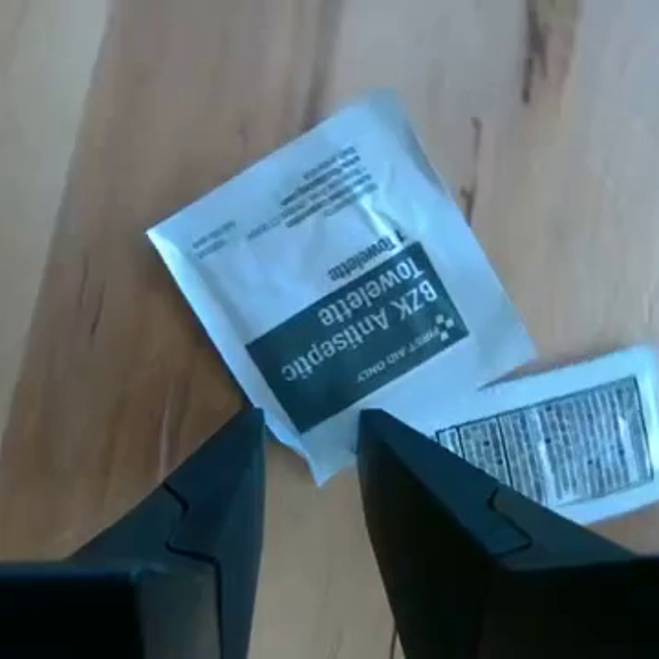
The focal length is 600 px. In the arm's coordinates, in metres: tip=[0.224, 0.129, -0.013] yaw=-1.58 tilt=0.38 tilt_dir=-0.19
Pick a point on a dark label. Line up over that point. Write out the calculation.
Dark label: pixel (383, 323)
Going straight down, the gripper lands at: (321, 431)
Error right in the picture ≈ 0.009 m
Error up in the picture ≈ 0.019 m
Picture right, in the arm's axes = (cos(yaw), sin(yaw)) = (cos(-1.58), sin(-1.58)) = (-0.009, -1.000)
Picture up, in the arm's axes = (-sin(yaw), cos(yaw)) = (1.000, -0.009)
Move = error right * picture right + error up * picture up = 0.009 * (-0.009, -1.000) + 0.019 * (1.000, -0.009) = (0.019, -0.009) m
New position = tip + move = (0.224, 0.129) + (0.019, -0.009) = (0.243, 0.120) m
Distance to move = sqrt(0.019^2 + (-0.009)^2) = 0.021 m
Lined up already (within 0.02 m)? 0.021 >= 0.02, so no
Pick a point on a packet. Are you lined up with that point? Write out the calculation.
Packet: pixel (326, 259)
Going straight down, the gripper lands at: (321, 431)
Error right in the picture ≈ -0.001 m
Error up in the picture ≈ 0.030 m
Picture right, in the arm's axes = (cos(yaw), sin(yaw)) = (cos(-1.58), sin(-1.58)) = (-0.009, -1.000)
Picture up, in the arm's axes = (-sin(yaw), cos(yaw)) = (1.000, -0.009)
Move = error right * picture right + error up * picture up = -0.001 * (-0.009, -1.000) + 0.030 * (1.000, -0.009) = (0.030, 0.001) m
New position = tip + move = (0.224, 0.129) + (0.030, 0.001) = (0.254, 0.130) m
Distance to move = sqrt(0.030^2 + 0.001^2) = 0.030 m
Lined up (within 0.02 m)? 0.030 >= 0.02, so no
